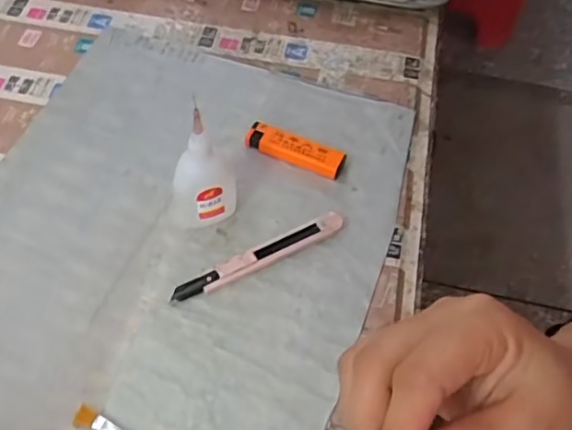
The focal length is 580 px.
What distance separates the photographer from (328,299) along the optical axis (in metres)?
0.40

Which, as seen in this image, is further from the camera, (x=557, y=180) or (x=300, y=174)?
(x=557, y=180)

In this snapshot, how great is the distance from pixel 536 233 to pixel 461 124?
12.06 inches

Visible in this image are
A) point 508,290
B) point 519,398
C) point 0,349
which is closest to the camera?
point 519,398

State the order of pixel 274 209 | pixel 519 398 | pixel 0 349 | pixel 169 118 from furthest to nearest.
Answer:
pixel 169 118 → pixel 274 209 → pixel 0 349 → pixel 519 398

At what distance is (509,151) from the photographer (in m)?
1.44

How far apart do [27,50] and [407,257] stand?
389mm

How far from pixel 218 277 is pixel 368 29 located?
303 mm

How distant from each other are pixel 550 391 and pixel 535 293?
1111 millimetres

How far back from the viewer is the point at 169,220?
0.43 metres

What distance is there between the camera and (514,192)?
54.21 inches

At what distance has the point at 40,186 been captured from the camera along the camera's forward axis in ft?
1.45

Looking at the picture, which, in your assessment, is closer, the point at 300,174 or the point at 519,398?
the point at 519,398

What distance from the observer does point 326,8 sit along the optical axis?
57.8 cm

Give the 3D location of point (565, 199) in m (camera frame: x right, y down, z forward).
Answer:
(0.653, -0.033, 1.400)

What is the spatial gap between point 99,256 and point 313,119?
0.693 ft

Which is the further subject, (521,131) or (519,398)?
(521,131)

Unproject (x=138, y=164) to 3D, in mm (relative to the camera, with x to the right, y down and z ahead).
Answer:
(-119, -40, 463)

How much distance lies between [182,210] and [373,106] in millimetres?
191

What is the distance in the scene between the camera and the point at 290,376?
0.36 meters

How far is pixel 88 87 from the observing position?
508mm

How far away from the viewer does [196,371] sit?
1.189 feet

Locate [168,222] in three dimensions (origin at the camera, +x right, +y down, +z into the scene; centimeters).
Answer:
(-8.9, 0.6, 43.0)
